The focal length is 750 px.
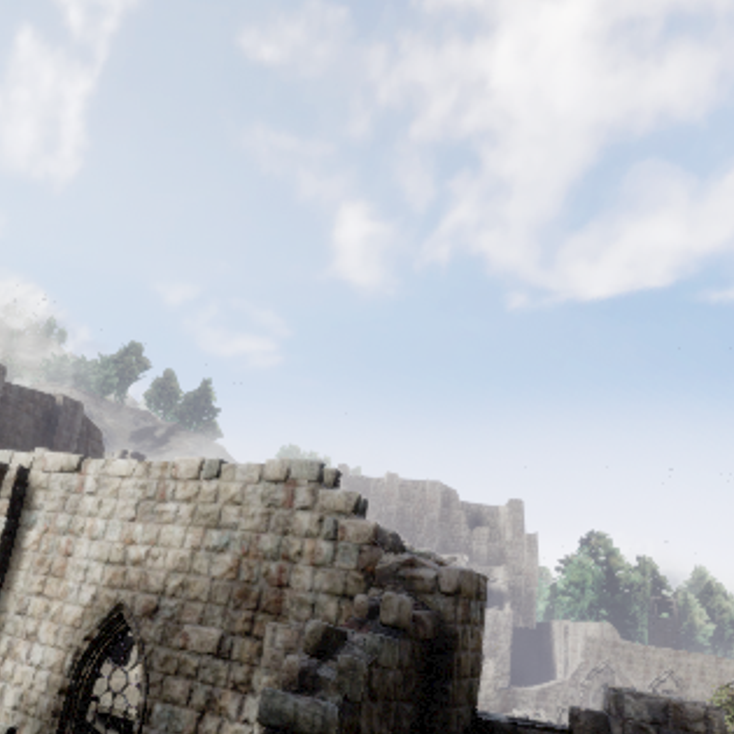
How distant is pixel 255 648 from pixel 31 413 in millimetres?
20010

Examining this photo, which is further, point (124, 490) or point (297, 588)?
point (124, 490)

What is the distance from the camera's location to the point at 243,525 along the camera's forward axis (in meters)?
12.6

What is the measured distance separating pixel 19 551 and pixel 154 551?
3.69 m

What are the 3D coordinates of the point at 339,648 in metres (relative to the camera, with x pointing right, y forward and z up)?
(-0.40, 9.08, -3.49)

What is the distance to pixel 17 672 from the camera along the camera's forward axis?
13517 mm

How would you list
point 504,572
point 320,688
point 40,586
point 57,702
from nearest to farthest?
point 320,688
point 57,702
point 40,586
point 504,572

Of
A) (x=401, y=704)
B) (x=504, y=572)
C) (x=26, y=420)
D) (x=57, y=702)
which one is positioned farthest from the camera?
(x=504, y=572)

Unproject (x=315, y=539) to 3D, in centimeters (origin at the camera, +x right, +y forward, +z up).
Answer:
(-90, 1202, -285)

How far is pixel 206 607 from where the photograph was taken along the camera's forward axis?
40.5 ft

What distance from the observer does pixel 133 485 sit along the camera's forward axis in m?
14.0

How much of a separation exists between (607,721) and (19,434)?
23716mm

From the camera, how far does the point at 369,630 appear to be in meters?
9.62

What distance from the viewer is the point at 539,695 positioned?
53.9m

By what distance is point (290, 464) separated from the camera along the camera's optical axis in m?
12.7

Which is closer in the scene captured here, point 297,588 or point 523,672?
point 297,588

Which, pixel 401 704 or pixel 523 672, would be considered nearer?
pixel 401 704

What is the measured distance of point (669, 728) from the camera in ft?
33.7

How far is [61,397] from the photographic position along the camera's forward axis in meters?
29.0

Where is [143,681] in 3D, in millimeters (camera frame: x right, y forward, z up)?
(-3877, 12256, -5450)

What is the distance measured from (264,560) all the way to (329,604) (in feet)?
4.58

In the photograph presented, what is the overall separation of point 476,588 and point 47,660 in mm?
8197

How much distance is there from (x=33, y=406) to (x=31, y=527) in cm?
1480
